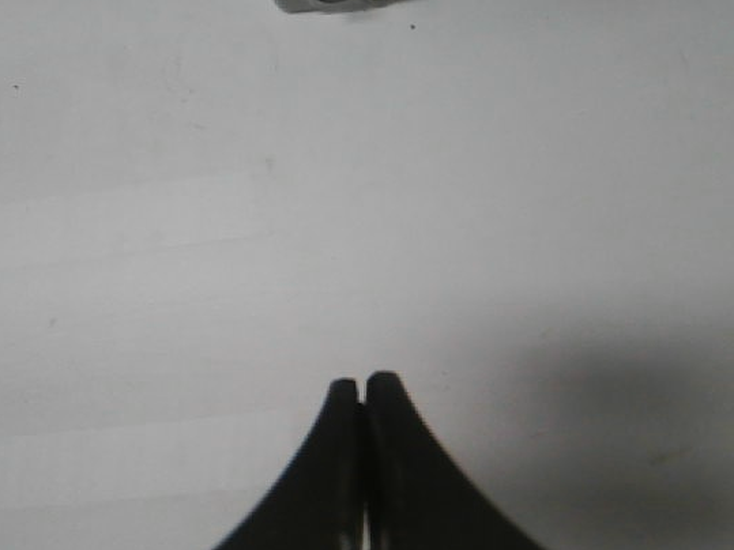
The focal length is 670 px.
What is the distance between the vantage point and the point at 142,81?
302 mm

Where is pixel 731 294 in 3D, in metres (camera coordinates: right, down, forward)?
(0.149, 0.008, 0.278)

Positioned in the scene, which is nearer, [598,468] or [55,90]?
[598,468]

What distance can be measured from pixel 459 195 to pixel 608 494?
0.135m

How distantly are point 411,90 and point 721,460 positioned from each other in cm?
19.8

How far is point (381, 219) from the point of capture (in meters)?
0.291

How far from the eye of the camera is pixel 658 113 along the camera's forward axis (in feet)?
0.941

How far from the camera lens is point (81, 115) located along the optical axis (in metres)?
0.302

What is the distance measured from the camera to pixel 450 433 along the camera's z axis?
28.1 centimetres

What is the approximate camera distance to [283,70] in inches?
11.79

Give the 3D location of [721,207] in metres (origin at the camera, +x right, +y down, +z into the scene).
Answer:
(0.147, -0.028, 0.282)

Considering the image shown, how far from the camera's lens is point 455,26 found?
0.296 metres

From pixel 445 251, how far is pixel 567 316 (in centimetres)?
5.7

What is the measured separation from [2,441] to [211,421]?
0.296ft

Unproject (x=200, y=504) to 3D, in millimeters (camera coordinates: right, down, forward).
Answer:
(-69, 95, 283)

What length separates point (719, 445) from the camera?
274 mm

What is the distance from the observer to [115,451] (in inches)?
11.29

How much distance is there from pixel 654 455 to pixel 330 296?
0.477 feet

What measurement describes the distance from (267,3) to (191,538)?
235 mm

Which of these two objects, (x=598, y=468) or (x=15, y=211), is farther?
(x=15, y=211)
